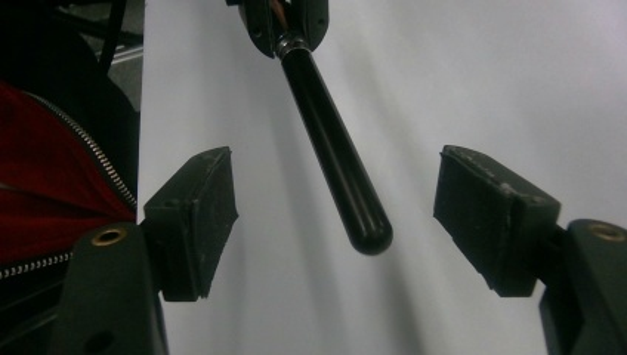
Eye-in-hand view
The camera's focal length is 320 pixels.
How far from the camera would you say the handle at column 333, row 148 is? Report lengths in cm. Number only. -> 9.1
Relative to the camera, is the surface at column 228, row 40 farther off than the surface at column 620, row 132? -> yes
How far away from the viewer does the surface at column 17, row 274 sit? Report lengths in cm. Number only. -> 14.9
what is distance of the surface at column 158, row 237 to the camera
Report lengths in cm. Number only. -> 7.1
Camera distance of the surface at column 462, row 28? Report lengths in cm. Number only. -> 19.6
